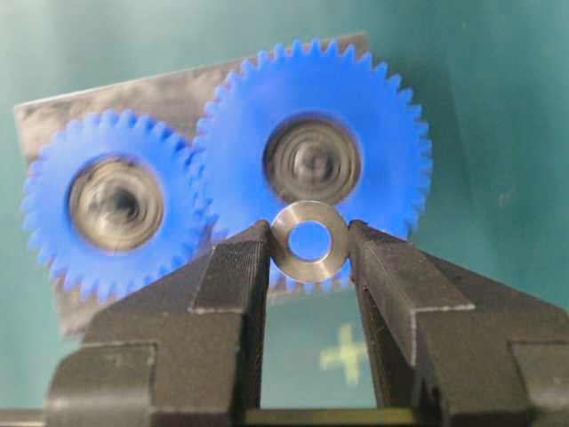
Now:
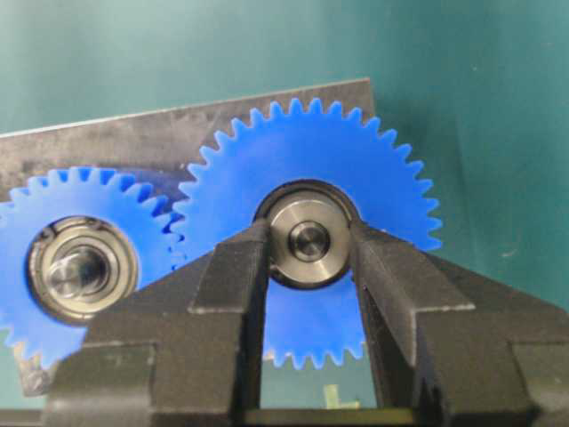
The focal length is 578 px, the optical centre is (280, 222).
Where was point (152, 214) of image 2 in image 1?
[175, 148]
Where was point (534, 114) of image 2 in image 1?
[523, 64]
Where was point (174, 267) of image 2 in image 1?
[196, 196]
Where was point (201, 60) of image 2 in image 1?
[214, 29]
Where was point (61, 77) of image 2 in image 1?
[91, 51]
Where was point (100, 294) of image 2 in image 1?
[131, 223]
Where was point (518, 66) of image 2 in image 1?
[505, 21]
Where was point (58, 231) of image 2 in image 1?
[94, 168]
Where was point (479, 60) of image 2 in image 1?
[469, 18]
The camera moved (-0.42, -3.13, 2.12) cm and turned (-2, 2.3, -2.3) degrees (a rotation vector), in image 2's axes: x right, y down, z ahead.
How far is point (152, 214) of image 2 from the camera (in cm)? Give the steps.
Match in image 1: (175, 148)
Lens distortion: small
With the camera's turn undone = (175, 148) rotated by (2, -2.3, 2.3) degrees = (154, 122)
Parallax in y = 122 - 214 = -92 px
Pixels from centre = 122 - 222 = -100 px
Depth = (focal length × move down - pixels from centre × move ahead) / parallax = (578 × (-3.13) - (-100) × 2.12) / (-92) = (-1809.14 - (-212)) / (-92) = -1597.14 / (-92) = 17.4 cm
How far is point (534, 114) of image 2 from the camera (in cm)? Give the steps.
Match in image 1: (523, 64)
Lens distortion: small
With the camera's turn undone = (523, 64) rotated by (2, -2.3, 2.3) degrees = (505, 54)
Parallax in y = 54 - 114 = -60 px
Pixels from centre = 54 - 222 = -168 px
Depth = (focal length × move down - pixels from centre × move ahead) / parallax = (578 × (-3.13) - (-168) × 2.12) / (-60) = (-1809.14 - (-356.16)) / (-60) = -1452.98 / (-60) = 24.2 cm
